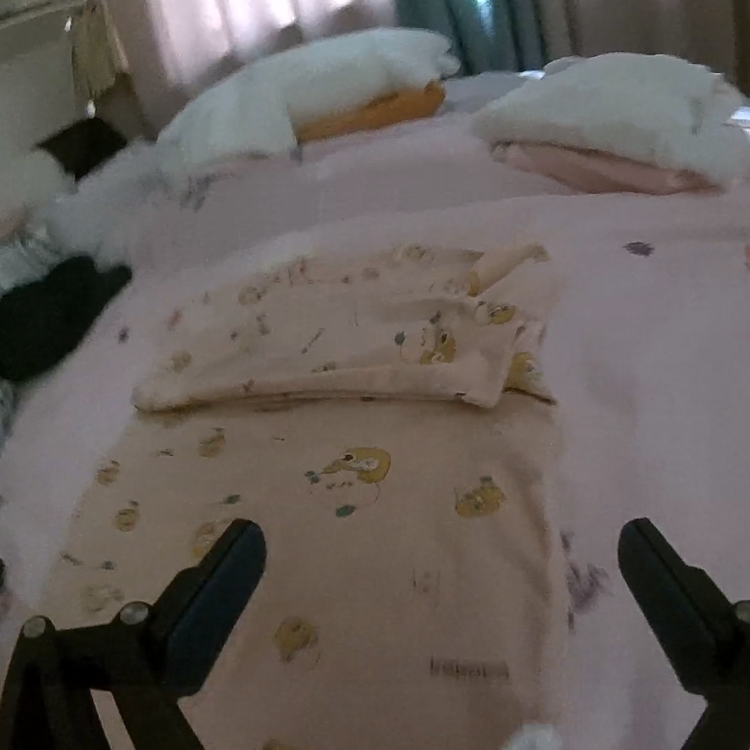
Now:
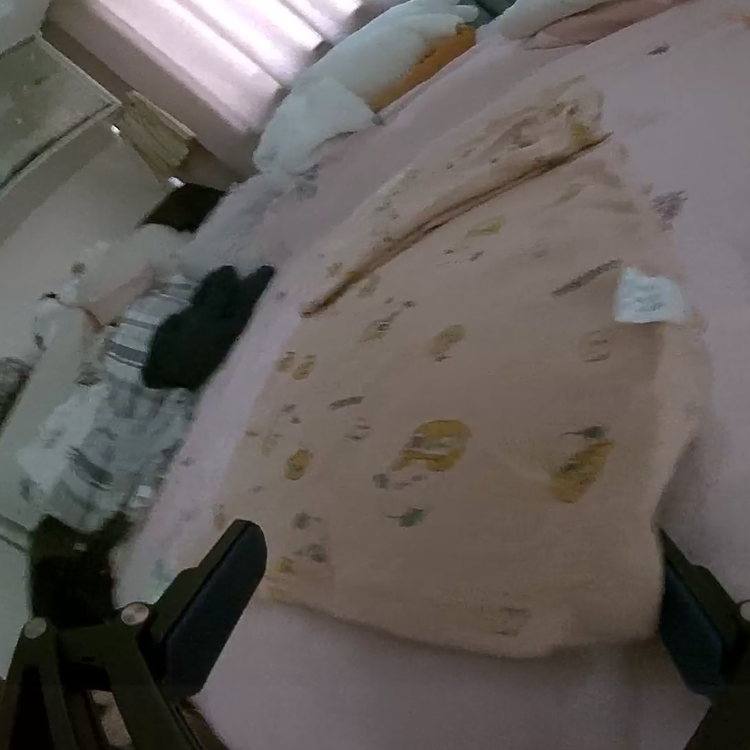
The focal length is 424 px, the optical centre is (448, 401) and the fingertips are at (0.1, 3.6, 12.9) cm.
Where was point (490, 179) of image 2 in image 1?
[389, 385]
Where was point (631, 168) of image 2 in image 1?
[562, 475]
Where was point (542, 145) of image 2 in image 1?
[467, 373]
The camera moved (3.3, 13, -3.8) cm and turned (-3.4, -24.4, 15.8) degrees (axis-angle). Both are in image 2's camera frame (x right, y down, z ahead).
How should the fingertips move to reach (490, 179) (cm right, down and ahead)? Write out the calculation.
Same point in image 1: (389, 385)
Lens distortion: too large to triangulate
Estimated depth ≈ 27.4 cm
Right of the camera ≈ 3.1 cm
Down from the camera ≈ -16.0 cm
From the fingertips = (right, down, depth) - fingertips = (3.1, -16.0, 27.4) - (0.1, 3.6, 12.9) = (3.0, -19.6, 14.5) cm
Between the fingers? no
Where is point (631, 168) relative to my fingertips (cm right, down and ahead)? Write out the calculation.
Same point in image 1: (562, 475)
Lens distortion: too large to triangulate
Estimated depth ≈ 18.4 cm
Right of the camera ≈ 9.7 cm
Down from the camera ≈ -12.4 cm
From the fingertips = (right, down, depth) - fingertips = (9.7, -12.4, 18.4) - (0.1, 3.6, 12.9) = (9.6, -16.0, 5.5) cm
Between the fingers? no
